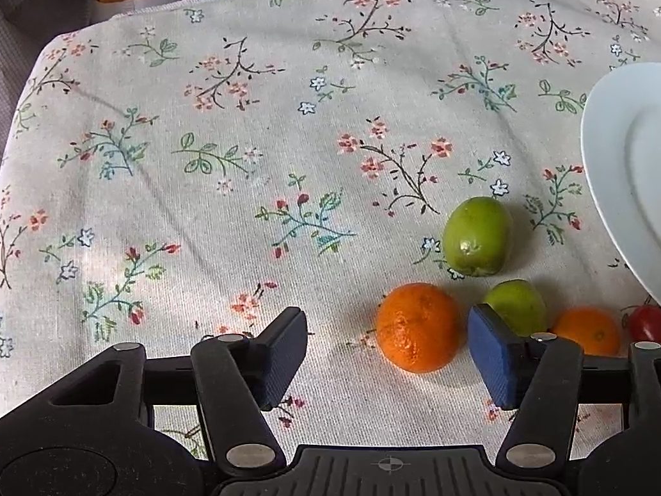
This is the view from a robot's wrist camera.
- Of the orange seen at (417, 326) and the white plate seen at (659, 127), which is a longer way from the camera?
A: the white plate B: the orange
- A: the white plate
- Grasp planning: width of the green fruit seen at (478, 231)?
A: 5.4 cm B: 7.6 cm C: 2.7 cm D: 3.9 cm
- C: 2.7 cm
